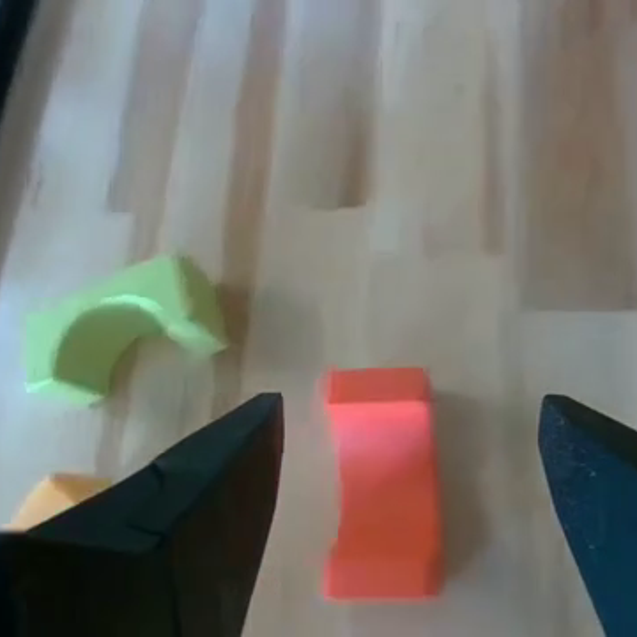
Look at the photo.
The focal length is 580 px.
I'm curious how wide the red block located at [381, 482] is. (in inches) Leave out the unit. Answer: 1.2
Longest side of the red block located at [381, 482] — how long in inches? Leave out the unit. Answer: 2.4
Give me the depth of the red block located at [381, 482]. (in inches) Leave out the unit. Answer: 6.5
